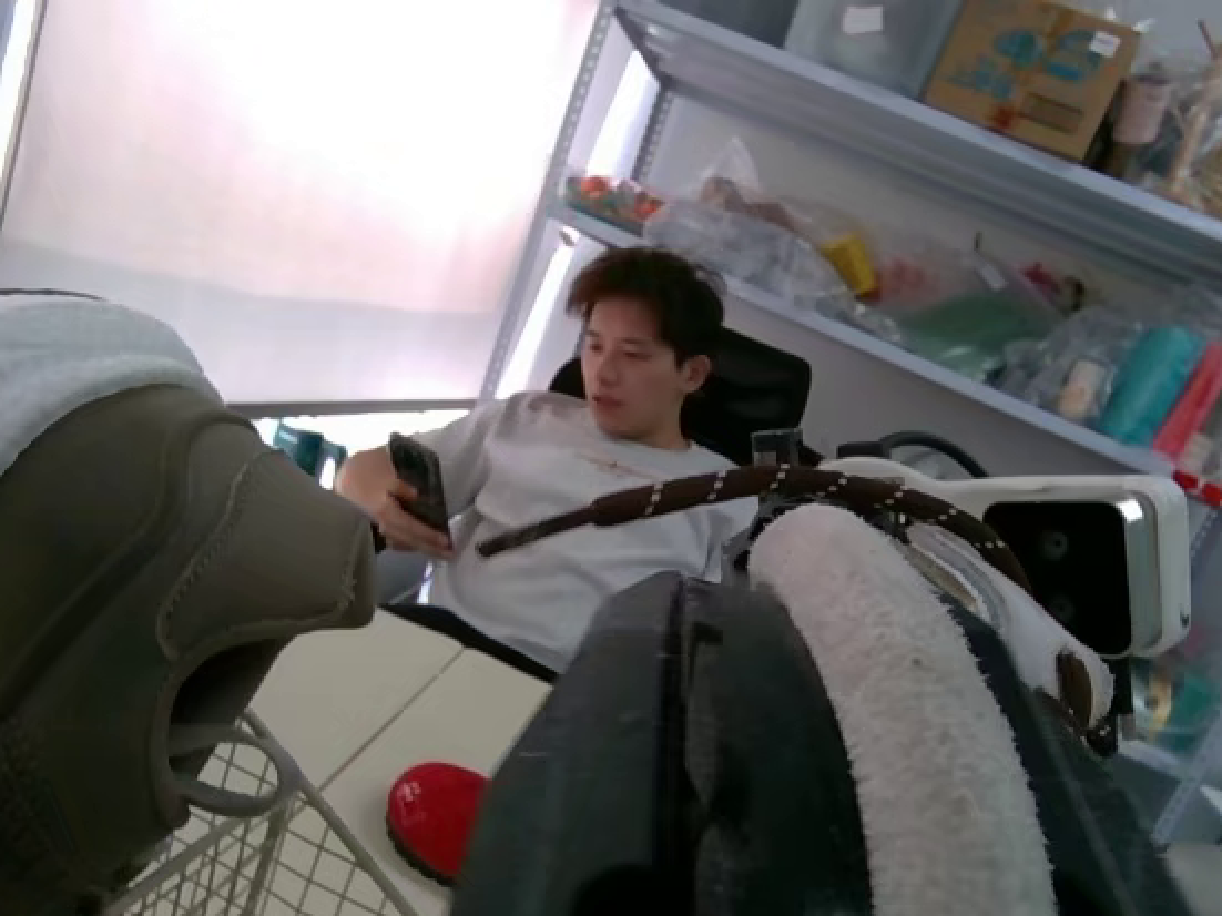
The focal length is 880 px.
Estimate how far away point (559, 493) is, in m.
1.139
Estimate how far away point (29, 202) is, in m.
0.888
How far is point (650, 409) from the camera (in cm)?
119.9
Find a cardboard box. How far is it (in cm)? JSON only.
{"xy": [1030, 67], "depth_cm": 131.3}
